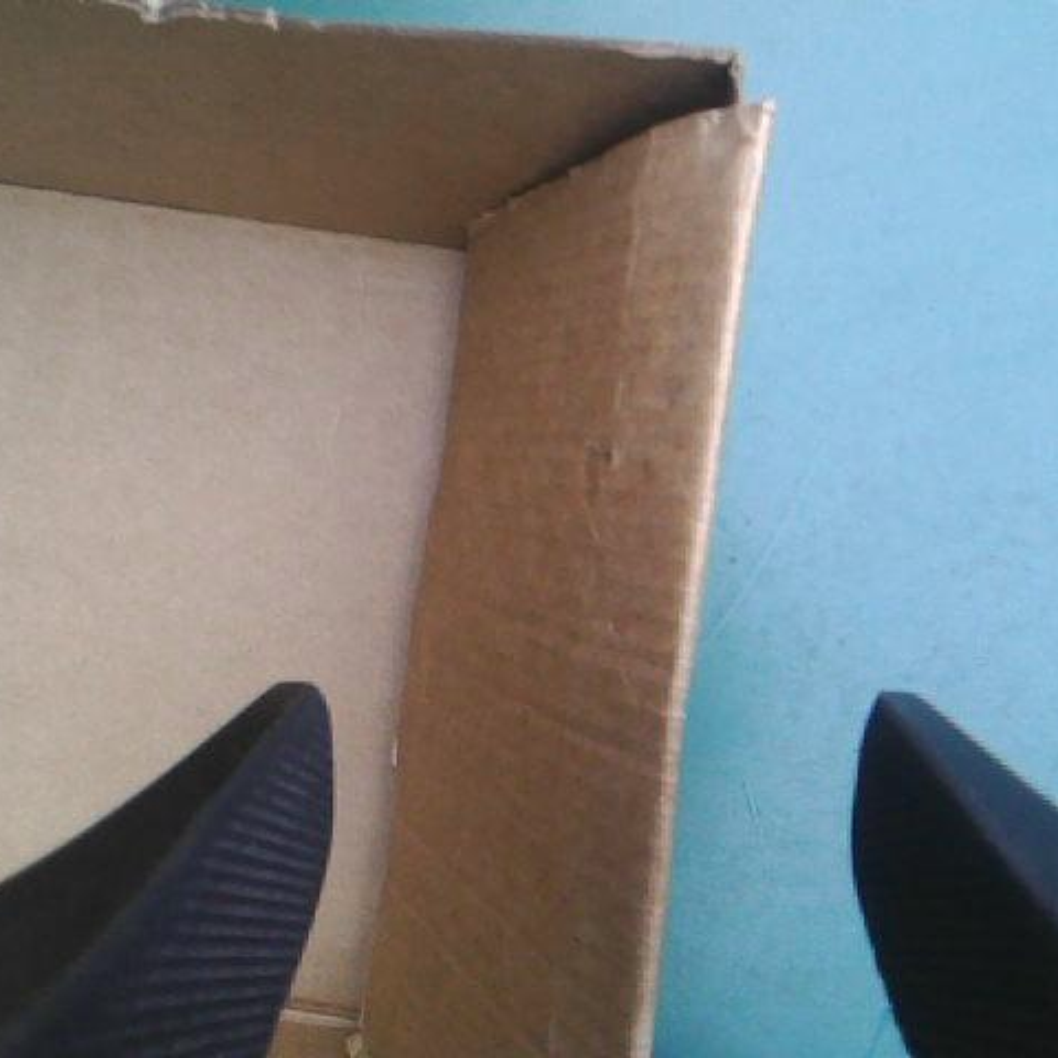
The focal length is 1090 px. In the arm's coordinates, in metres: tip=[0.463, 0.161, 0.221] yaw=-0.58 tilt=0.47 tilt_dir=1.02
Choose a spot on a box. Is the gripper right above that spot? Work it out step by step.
Box: at (307, 342)
Spot straight below the gripper: (593, 723)
Offset right in the picture ≈ -0.068 m
Offset up in the picture ≈ 0.076 m
Picture right, in the arm's axes = (cos(yaw), sin(yaw)) = (cos(-0.58), sin(-0.58)) = (0.836, -0.548)
Picture up, in the arm's axes = (-sin(yaw), cos(yaw)) = (0.548, 0.836)
Move = offset right × picture right + offset up × picture up = -0.068 × (0.836, -0.548) + 0.076 × (0.548, 0.836) = (-0.015, 0.101) m
Target = tip + move = (0.463, 0.161) + (-0.015, 0.101) = (0.448, 0.262) m
Distance to move = √((-0.015)² + 0.101²) = 0.102 m
Lined up (within 0.02 m)? 0.102 ≥ 0.02, so no
